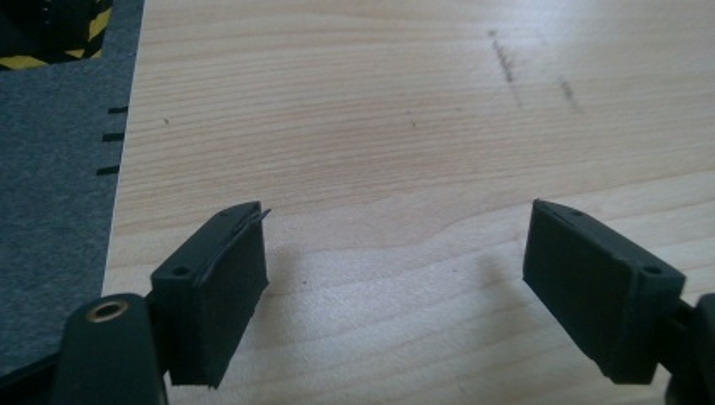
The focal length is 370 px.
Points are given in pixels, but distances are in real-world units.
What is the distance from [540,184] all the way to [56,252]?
0.95 metres

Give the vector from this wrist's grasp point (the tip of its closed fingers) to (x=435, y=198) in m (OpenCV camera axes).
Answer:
(0.017, -0.009, 0.010)

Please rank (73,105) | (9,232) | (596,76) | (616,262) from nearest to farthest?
(616,262), (596,76), (9,232), (73,105)

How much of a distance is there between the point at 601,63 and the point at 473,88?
57 millimetres

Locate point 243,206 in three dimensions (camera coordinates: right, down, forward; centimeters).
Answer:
(-2.8, 0.1, 9.0)

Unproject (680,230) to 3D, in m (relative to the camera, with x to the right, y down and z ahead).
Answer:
(0.105, 0.009, 0.119)

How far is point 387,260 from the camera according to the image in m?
0.11

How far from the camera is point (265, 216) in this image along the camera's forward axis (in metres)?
0.12

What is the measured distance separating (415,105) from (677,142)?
3.80 inches

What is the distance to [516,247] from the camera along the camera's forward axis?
0.12 metres

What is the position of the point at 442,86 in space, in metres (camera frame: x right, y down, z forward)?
(0.033, -0.046, 0.144)

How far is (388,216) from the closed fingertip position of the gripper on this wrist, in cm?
0.8

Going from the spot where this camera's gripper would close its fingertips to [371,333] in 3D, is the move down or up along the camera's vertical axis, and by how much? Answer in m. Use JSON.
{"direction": "down", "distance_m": 0.030}

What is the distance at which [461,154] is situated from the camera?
0.13m

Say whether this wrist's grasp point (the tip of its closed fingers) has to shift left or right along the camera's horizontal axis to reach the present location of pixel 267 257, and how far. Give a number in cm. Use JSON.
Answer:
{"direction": "left", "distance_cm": 3.8}

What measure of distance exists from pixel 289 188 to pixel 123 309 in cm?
6.9

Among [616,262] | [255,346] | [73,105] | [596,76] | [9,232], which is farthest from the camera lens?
[73,105]

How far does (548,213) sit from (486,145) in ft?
0.17

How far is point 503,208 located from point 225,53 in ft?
0.41

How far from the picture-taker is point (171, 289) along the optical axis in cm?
6.3

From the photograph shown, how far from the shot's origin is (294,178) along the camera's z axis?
12.6 centimetres

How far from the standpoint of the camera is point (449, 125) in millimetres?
136

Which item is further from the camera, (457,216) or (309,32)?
(309,32)

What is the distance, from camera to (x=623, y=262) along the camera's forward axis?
0.215 feet

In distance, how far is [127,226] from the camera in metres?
0.12

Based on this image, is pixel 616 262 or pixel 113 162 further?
pixel 113 162
